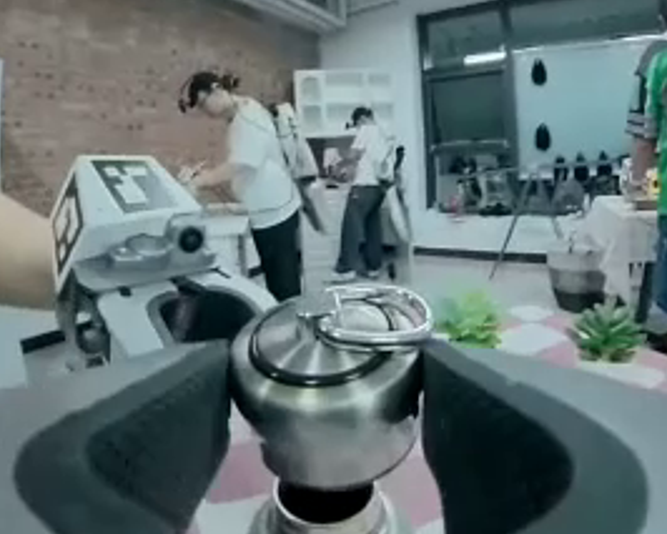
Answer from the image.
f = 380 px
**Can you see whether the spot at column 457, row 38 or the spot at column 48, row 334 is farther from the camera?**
the spot at column 457, row 38

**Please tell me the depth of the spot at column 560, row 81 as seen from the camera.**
approx. 2.93m

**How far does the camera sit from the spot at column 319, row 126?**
approx. 3.31m

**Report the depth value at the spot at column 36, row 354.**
approx. 1.81m

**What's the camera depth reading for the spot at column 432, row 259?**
approx. 3.69m

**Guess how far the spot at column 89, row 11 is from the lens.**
approx. 1.75m

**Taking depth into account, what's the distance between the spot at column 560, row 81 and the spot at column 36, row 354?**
approx. 4.49m

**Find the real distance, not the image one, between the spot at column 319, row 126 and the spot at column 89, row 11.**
approx. 2.14m

